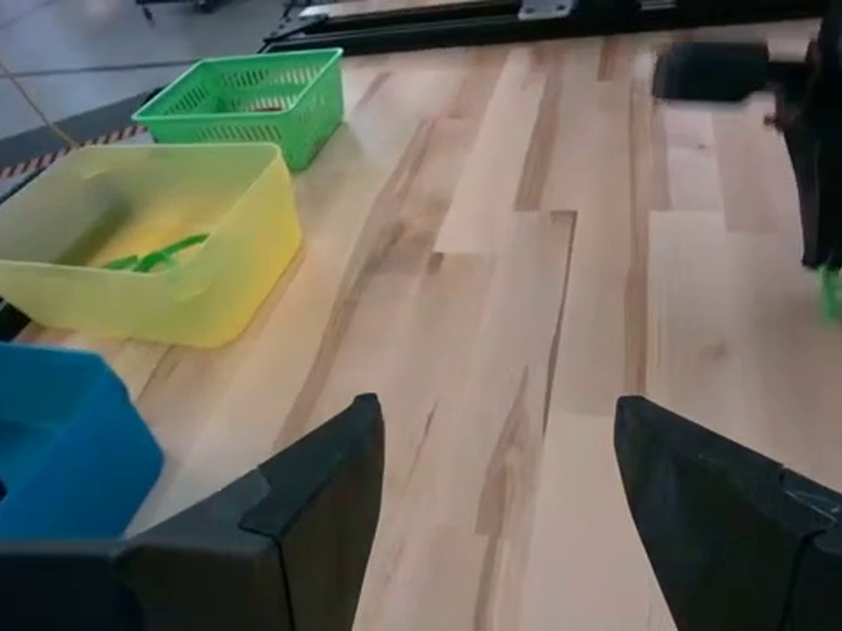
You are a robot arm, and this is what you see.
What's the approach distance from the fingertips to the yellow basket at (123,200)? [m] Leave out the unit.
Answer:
0.342
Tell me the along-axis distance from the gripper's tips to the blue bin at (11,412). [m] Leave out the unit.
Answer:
0.179
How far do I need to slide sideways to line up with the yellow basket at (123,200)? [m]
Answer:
left: 0.263
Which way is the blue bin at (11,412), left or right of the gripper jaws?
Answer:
left
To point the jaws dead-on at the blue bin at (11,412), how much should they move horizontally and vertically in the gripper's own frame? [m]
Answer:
left: 0.255, down: 0.099
